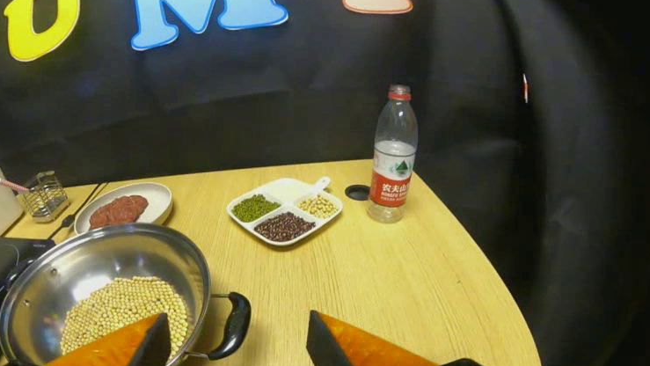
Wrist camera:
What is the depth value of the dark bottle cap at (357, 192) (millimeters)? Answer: approximately 547 millimeters
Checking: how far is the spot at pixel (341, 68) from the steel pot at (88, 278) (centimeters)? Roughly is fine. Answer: approximately 66 centimeters
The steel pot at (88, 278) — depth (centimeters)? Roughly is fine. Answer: approximately 25 centimeters
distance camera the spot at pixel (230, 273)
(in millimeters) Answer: approximately 344 millimeters
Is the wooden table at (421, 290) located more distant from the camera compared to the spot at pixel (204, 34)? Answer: nope
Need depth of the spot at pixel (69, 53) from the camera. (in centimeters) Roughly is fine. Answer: approximately 41 centimeters
